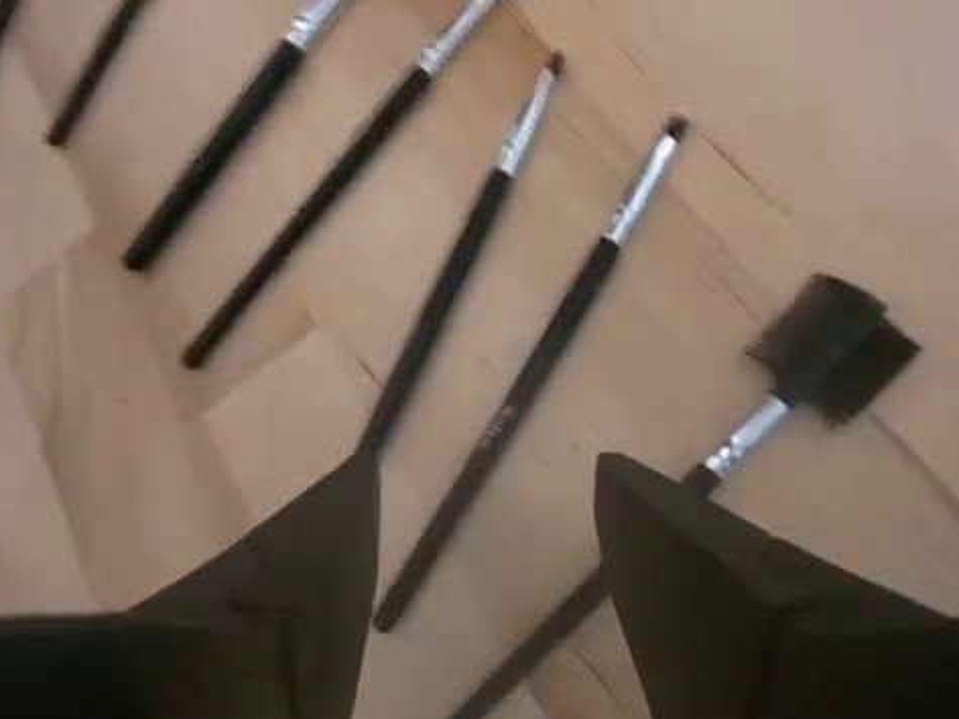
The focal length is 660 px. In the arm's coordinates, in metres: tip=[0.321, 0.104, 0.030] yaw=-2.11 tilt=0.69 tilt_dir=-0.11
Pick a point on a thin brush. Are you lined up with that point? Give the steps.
Thin brush: pixel (277, 74)
Going straight down, the gripper lands at: (541, 496)
Gap right in the image ≈ -0.074 m
Gap up in the image ≈ 0.125 m
Image right, in the arm's axes = (cos(yaw), sin(yaw)) = (cos(-2.11), sin(-2.11)) = (-0.513, -0.858)
Image up, in the arm's axes = (-sin(yaw), cos(yaw)) = (0.858, -0.513)
Move = gap right × image right + gap up × image up = -0.074 × (-0.513, -0.858) + 0.125 × (0.858, -0.513) = (0.145, -0.001) m
Target = tip + move = (0.321, 0.104) + (0.145, -0.001) = (0.466, 0.103) m
Length of the move = √(0.145² + (-0.001)²) = 0.145 m
Lined up (within 0.02 m)? 0.145 ≥ 0.02, so no
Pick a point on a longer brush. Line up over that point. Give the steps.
Longer brush: pixel (439, 51)
Going straight down, the gripper lands at: (541, 496)
Gap right in the image ≈ -0.023 m
Gap up in the image ≈ 0.122 m
Image right, in the arm's axes = (cos(yaw), sin(yaw)) = (cos(-2.11), sin(-2.11)) = (-0.513, -0.858)
Image up, in the arm's axes = (-sin(yaw), cos(yaw)) = (0.858, -0.513)
Move = gap right × image right + gap up × image up = -0.023 × (-0.513, -0.858) + 0.122 × (0.858, -0.513) = (0.116, -0.043) m
Target = tip + move = (0.321, 0.104) + (0.116, -0.043) = (0.437, 0.061) m
Length of the move = √(0.116² + (-0.043)²) = 0.124 m
Lined up to begin with (within 0.02 m)? 0.124 ≥ 0.02, so no
